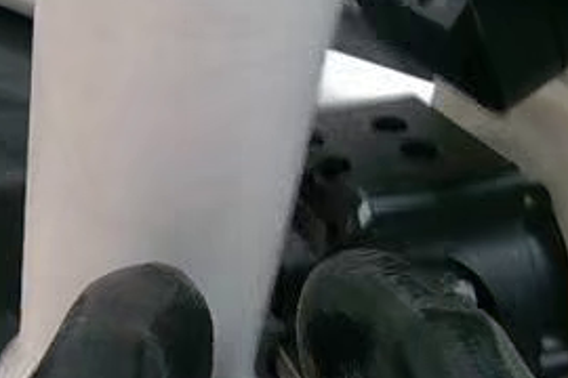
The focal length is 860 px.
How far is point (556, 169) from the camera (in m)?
0.123
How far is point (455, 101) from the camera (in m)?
0.136
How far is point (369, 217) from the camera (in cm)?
11.7
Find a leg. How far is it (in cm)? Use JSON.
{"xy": [194, 13], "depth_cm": 8.6}
